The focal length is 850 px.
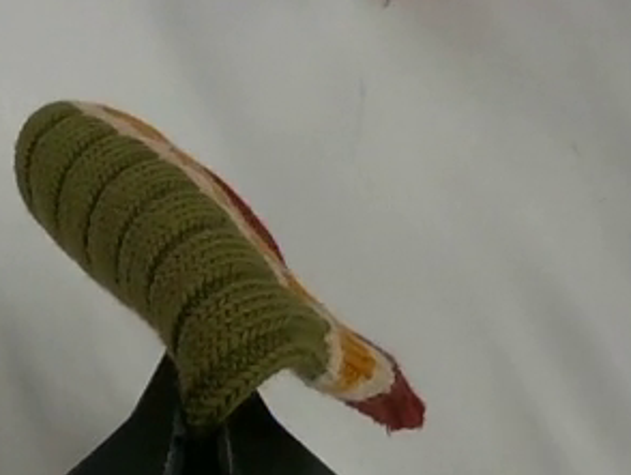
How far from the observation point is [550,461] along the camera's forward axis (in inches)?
13.98

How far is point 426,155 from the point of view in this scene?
40.0 cm

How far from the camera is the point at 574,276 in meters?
0.397

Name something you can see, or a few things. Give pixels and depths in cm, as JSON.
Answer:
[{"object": "olive-striped sock", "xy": [166, 258], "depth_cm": 11.4}]

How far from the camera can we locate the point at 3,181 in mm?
330

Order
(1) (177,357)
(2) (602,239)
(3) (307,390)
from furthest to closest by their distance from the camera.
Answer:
(2) (602,239) > (3) (307,390) > (1) (177,357)

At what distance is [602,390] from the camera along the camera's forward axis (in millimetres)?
376

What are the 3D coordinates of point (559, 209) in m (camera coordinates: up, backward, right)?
(0.013, -0.410, 0.113)

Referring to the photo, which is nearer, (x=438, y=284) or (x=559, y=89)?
(x=438, y=284)

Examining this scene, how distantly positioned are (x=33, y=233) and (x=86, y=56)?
0.288 ft

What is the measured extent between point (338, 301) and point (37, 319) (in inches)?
4.83

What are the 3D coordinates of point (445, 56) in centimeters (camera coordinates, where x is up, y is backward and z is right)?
(8.8, -42.8, 6.3)

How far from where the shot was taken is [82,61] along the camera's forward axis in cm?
36.4

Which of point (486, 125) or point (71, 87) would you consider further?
point (486, 125)

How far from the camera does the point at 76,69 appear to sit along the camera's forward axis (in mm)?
361

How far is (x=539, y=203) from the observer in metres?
0.408

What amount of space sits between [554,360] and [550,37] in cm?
17.6

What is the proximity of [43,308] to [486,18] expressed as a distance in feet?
0.884
